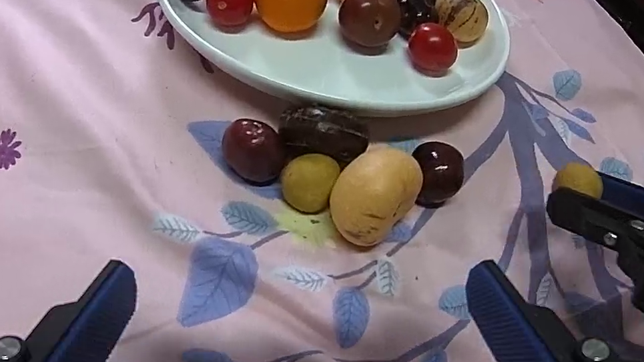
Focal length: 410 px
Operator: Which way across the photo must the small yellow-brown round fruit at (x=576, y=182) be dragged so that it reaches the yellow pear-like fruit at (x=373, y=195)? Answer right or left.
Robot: Left.
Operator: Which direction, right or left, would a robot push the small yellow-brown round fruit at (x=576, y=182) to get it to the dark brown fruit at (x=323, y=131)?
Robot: Left.
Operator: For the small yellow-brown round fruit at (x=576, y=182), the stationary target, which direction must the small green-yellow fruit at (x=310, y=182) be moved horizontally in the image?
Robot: Right.
